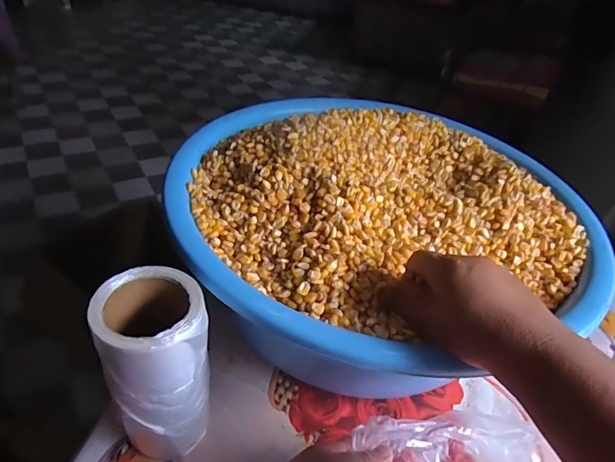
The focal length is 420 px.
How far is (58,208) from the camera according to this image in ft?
4.766

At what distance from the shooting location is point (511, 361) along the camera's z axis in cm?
26.0

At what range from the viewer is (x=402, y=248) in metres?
0.389

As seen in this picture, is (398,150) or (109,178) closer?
(398,150)

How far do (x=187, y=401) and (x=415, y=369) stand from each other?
184 millimetres

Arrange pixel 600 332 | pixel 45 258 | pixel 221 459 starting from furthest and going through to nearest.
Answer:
pixel 45 258 > pixel 600 332 > pixel 221 459

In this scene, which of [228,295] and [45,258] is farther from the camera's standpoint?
[45,258]

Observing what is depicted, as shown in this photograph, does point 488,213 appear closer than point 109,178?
Yes

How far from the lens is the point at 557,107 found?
1601 millimetres

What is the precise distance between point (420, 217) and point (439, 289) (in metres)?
0.129

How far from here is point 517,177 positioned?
1.541 feet

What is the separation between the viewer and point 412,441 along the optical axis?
355mm

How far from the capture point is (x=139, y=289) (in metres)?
0.326

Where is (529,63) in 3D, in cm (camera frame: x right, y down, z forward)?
(79.3, -59.6, 160.8)

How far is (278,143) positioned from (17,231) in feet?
4.308

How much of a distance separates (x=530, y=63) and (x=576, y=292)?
1.494 metres

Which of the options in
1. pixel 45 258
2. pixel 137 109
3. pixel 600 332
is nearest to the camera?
pixel 600 332

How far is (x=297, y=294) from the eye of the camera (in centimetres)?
34.6

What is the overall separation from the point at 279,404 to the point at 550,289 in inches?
11.22

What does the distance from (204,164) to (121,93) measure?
2.020 metres

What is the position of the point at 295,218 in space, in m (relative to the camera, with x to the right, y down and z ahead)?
(-0.012, -0.011, 0.399)

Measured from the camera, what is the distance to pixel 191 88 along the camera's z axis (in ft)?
8.026

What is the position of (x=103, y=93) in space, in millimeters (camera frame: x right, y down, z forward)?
(-1042, -699, 2136)
